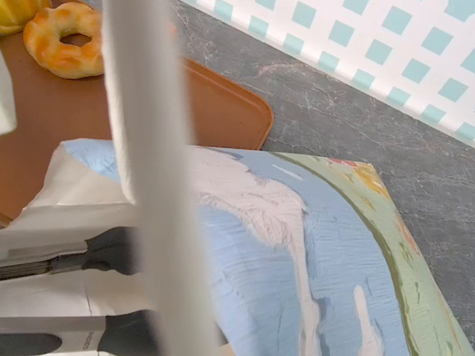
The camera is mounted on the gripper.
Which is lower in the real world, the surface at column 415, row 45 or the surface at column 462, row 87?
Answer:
The surface at column 462, row 87
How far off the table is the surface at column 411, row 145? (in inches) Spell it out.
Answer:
Zero inches
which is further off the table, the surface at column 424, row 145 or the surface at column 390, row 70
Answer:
The surface at column 390, row 70
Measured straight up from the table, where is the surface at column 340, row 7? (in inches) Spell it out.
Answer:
Three inches
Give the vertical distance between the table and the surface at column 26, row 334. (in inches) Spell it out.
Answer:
Six inches
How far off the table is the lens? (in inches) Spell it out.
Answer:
Fourteen inches
